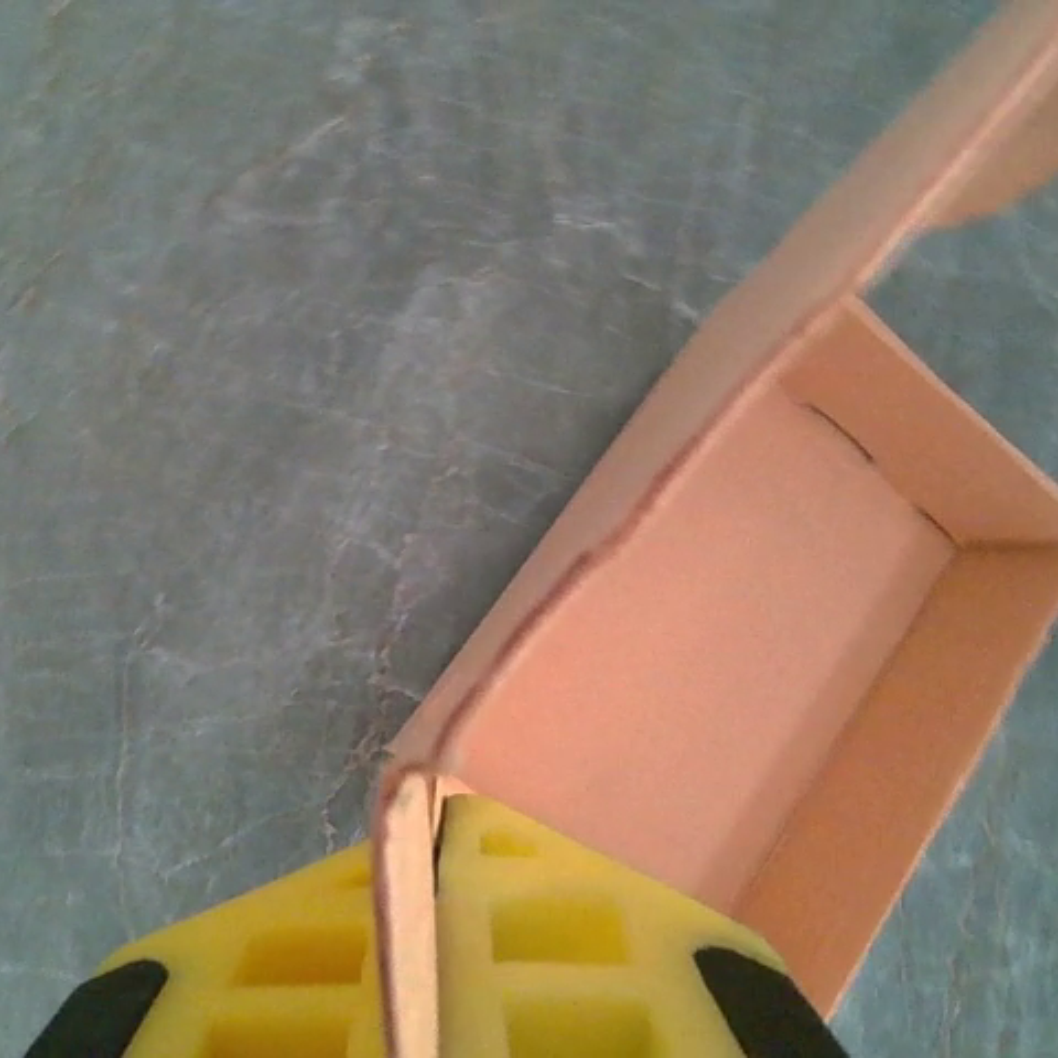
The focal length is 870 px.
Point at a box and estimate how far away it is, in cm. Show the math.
Pixel: (743, 677)
Edges: (620, 434), (1002, 712)
Apparent size = √((1002 - 620)² + (712 - 434)²) = 472 px
Physical size ≈ 11.5 cm
Distance = focal length × physical size / apparent size = 870 × 11.5 / 472 = 21.2 cm
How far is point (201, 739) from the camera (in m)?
0.22
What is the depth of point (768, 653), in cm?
22.8
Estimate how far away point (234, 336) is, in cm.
24.1
